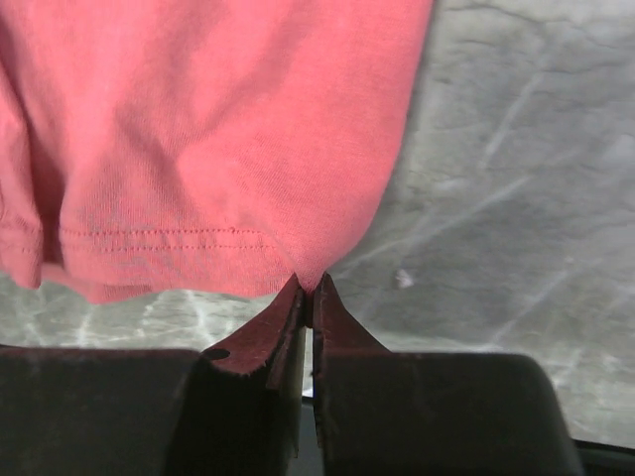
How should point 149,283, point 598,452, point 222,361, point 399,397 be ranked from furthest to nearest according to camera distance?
point 598,452 > point 149,283 > point 222,361 > point 399,397

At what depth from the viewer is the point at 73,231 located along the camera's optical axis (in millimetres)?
142

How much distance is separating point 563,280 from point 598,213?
0.027 metres

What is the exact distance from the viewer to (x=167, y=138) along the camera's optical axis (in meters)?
0.128

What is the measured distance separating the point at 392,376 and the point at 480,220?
0.365 feet

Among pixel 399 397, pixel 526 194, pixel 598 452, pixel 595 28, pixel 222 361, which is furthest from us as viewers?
pixel 598 452

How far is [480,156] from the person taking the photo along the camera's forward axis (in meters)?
0.122

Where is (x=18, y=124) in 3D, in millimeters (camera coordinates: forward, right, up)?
(128, -102, 37)

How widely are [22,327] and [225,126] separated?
0.152 m

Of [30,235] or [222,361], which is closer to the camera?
[222,361]

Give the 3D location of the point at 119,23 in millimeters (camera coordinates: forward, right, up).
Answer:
(113, -61, 63)

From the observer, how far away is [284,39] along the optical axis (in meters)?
0.111

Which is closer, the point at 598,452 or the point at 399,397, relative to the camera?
the point at 399,397

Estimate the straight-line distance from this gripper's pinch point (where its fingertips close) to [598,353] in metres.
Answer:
0.116

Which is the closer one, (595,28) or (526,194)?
(595,28)

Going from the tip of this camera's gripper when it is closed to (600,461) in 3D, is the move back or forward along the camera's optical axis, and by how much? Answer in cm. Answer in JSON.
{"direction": "forward", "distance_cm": 3.1}

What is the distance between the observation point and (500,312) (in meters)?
0.148

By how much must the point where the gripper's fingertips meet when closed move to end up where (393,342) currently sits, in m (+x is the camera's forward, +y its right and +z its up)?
(0.012, 0.033, -0.026)

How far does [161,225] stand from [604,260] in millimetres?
156

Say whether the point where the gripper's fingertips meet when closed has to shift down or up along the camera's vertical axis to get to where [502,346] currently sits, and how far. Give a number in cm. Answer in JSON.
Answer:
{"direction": "down", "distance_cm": 2.6}

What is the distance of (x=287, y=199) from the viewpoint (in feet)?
0.421

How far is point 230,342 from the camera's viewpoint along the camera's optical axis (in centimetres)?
8.3

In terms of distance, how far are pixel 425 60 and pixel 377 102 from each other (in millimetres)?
17

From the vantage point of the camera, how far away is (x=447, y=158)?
123 mm

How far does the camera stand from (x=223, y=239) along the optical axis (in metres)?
0.143

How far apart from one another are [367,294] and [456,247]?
0.125 feet

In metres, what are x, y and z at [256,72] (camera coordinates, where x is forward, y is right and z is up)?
(0.117, -0.021, 0.049)
